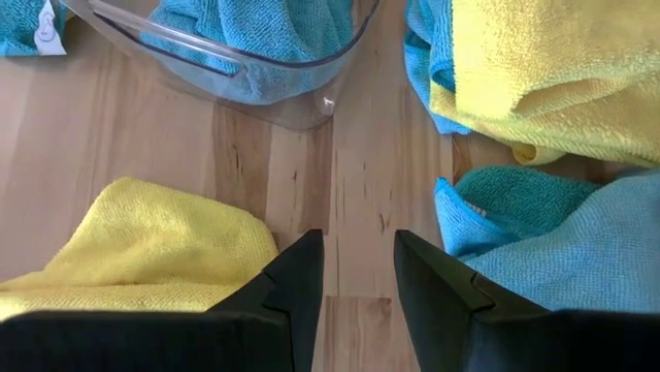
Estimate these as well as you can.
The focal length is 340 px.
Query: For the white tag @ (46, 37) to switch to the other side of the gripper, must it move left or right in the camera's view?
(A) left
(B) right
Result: (B) right
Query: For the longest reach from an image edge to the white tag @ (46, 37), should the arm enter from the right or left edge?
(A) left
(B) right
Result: (B) right
